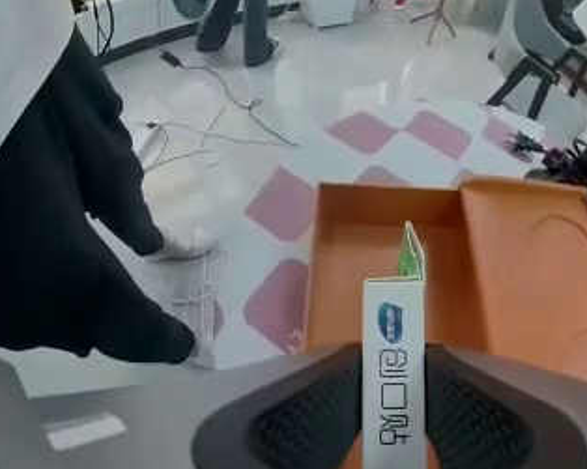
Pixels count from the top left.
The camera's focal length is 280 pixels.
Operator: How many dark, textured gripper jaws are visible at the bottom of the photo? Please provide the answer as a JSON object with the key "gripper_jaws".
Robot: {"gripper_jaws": 2}
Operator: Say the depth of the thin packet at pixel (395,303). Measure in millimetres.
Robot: Roughly 98 millimetres
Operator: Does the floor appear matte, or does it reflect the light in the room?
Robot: The pale floor appears glossy and reflects the light in the room.
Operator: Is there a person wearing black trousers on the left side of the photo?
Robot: Yes, a person in black trousers is standing on the left side of the photo.
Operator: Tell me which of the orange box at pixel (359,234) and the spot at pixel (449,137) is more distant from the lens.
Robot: The spot at pixel (449,137)
